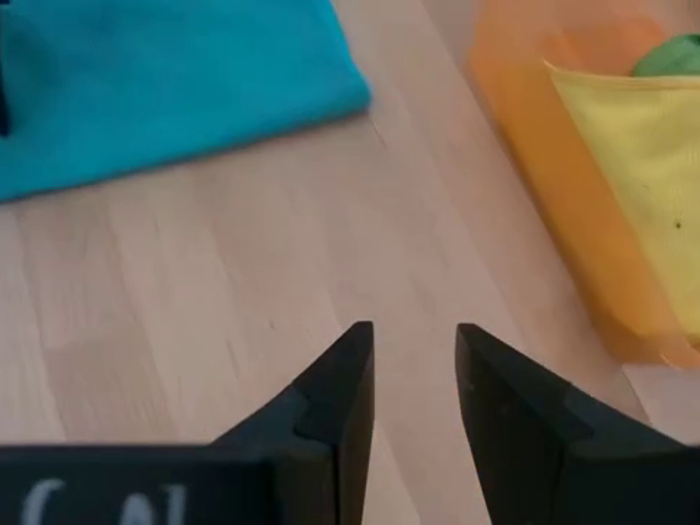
1. I'd like the distance from the camera to the spot at pixel x=508, y=32. Roughly is fine. Reply in plain English.
Estimated at 0.33 metres.
2. I'd like the distance from the camera to the spot at pixel x=277, y=149. Roughly is fine. Reply in plain English.
Estimated at 0.28 metres.
3. I'd like the distance from the camera to the spot at pixel x=142, y=360. Roughly is fine. Reply in plain English.
Estimated at 0.24 metres.
4. I'd like the distance from the camera to the spot at pixel x=299, y=26. Roughly is fine. Reply in plain English.
Estimated at 0.31 metres.
5. I'd like the distance from the camera to the spot at pixel x=188, y=295. Roughly is fine. Reply in plain English.
Estimated at 0.25 metres.
